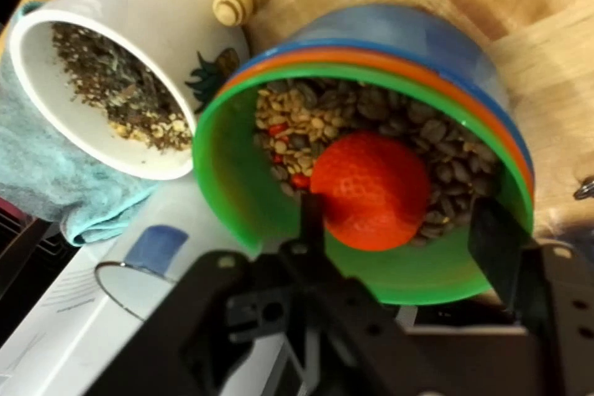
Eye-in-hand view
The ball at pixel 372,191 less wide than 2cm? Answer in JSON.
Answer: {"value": false}
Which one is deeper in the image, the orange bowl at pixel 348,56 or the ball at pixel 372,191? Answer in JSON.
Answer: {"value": "ball"}
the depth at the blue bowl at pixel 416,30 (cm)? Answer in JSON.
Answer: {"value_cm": 14}
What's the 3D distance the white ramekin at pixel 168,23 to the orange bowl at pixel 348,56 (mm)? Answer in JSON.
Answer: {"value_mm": 85}
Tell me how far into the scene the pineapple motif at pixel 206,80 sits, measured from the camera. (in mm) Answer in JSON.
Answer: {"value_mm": 174}
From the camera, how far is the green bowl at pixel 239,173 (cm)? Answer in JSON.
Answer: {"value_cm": 19}
